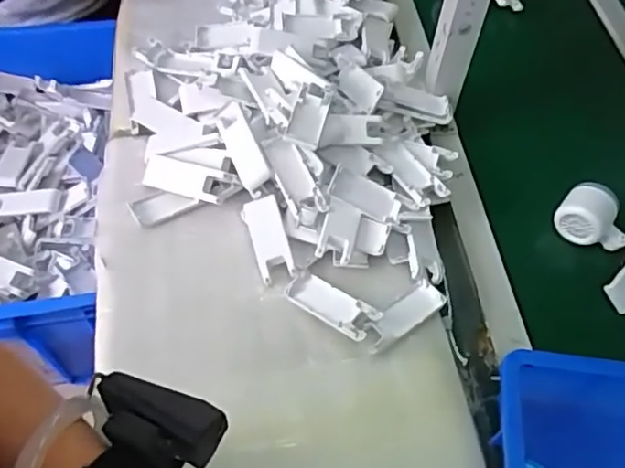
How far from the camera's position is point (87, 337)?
2.332ft

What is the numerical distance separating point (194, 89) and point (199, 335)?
304 millimetres

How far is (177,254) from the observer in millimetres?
684

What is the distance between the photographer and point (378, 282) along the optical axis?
66.8 cm

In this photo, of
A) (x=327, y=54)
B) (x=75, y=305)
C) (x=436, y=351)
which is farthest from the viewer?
(x=327, y=54)

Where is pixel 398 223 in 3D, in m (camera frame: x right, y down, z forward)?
(0.096, -0.012, 0.683)

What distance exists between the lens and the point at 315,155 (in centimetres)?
68.8

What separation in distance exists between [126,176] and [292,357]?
301mm

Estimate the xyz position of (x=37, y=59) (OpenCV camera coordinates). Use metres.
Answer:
(-0.447, -0.284, 1.000)

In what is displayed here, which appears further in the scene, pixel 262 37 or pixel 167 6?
pixel 167 6

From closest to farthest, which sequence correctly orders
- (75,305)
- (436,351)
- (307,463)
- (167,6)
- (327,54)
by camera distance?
(307,463) → (436,351) → (75,305) → (327,54) → (167,6)

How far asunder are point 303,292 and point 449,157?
0.806 feet

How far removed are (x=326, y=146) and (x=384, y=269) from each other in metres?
0.156

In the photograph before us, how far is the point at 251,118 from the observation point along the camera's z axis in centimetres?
73.1

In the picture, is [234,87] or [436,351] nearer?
[436,351]

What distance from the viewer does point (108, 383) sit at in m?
0.343

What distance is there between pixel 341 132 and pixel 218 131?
0.146 metres

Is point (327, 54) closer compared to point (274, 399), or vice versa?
point (274, 399)

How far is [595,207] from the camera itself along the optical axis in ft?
2.276

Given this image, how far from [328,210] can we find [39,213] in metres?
0.436

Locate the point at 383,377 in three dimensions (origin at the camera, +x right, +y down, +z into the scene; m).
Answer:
(0.070, 0.141, 0.600)

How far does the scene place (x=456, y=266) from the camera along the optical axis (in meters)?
0.671

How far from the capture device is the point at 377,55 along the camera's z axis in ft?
2.686
